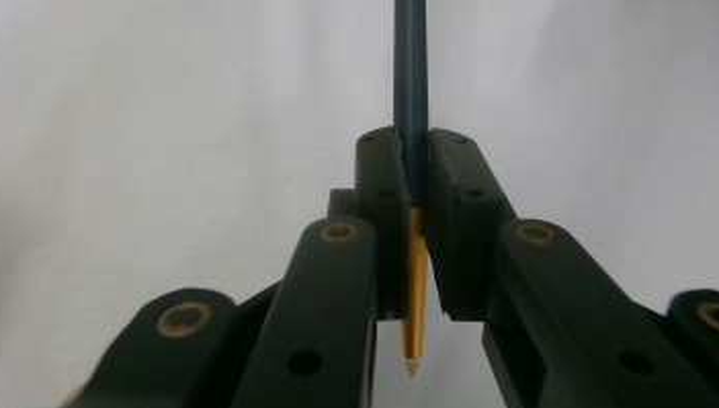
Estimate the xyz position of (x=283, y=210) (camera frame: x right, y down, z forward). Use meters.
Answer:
(-0.027, 0.002, 0.161)

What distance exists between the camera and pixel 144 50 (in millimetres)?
166

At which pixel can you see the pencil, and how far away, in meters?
(410,56), 0.098 meters

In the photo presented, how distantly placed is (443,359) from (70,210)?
0.463 ft

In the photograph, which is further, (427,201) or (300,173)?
(300,173)

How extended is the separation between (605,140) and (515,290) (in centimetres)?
12.6

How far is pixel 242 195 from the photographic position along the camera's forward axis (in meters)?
0.162

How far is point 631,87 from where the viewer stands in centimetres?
16.9

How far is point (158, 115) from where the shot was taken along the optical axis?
16.4 cm

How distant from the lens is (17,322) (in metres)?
0.156

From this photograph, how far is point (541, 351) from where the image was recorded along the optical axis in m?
0.061

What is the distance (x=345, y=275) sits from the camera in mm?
68

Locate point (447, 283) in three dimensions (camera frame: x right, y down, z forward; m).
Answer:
(0.017, 0.016, 0.086)

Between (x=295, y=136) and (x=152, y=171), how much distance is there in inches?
2.04

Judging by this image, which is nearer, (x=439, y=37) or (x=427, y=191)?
(x=427, y=191)

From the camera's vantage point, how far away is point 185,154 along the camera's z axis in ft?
0.534

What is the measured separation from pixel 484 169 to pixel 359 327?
4.6 cm

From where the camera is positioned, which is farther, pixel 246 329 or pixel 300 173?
pixel 300 173
